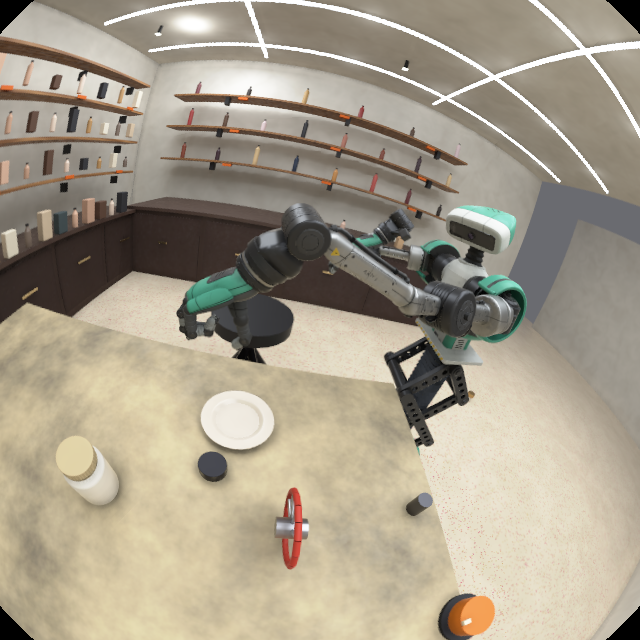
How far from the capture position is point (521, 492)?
1.255m

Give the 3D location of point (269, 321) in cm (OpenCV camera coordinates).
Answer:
(-25.2, 0.7, 127.5)

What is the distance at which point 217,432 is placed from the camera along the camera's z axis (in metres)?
0.458

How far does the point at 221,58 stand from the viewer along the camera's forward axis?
2.318 m

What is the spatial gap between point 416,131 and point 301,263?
4.414 metres

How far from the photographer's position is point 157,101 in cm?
257.5

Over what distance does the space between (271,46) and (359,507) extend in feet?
14.021

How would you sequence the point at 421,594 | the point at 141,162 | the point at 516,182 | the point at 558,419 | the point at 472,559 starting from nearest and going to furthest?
1. the point at 421,594
2. the point at 472,559
3. the point at 558,419
4. the point at 141,162
5. the point at 516,182

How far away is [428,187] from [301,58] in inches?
106.51

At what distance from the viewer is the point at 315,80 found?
107.34 inches

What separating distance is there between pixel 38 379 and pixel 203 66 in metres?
4.789

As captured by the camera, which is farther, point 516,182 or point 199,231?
point 516,182

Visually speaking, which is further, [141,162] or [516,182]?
[516,182]

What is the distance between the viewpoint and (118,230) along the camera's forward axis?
2.156 meters

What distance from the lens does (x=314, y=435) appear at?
531 millimetres

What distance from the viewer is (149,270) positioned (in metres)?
2.730

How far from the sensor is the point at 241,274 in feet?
0.947

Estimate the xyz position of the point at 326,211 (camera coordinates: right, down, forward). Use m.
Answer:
(0.103, -1.715, 3.846)

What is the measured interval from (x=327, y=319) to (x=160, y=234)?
221.6 cm

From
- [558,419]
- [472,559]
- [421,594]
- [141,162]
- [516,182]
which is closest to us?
[421,594]

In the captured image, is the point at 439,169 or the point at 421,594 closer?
the point at 421,594

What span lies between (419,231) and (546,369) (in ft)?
11.331

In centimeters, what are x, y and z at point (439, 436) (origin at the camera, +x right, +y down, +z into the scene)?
(92.2, 89.9, 171.2)
